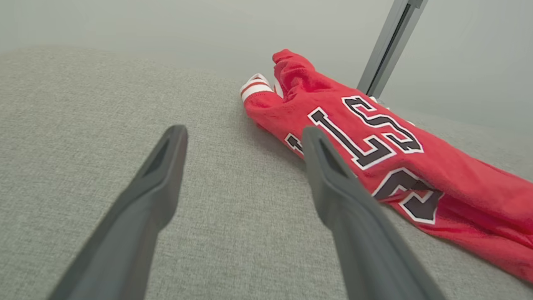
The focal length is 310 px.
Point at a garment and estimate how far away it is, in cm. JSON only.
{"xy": [475, 206], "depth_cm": 23.4}
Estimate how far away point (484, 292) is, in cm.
20.6
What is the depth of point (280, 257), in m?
0.202
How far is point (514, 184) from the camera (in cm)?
25.0
